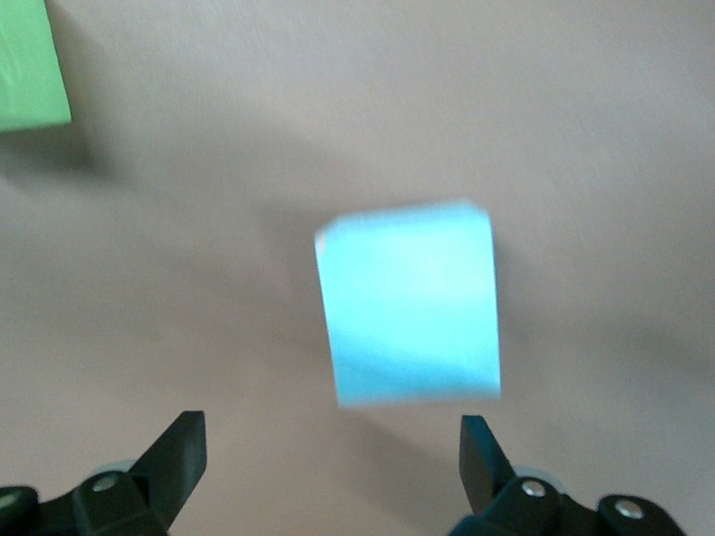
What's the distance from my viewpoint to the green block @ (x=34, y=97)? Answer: about 0.193m
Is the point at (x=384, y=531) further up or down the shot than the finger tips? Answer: down
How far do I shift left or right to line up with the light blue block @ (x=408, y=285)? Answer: right: 0.026m
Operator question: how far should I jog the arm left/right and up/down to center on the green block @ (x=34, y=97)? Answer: left: 0.136m, then up: 0.138m
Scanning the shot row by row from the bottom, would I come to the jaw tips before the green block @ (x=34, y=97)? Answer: yes
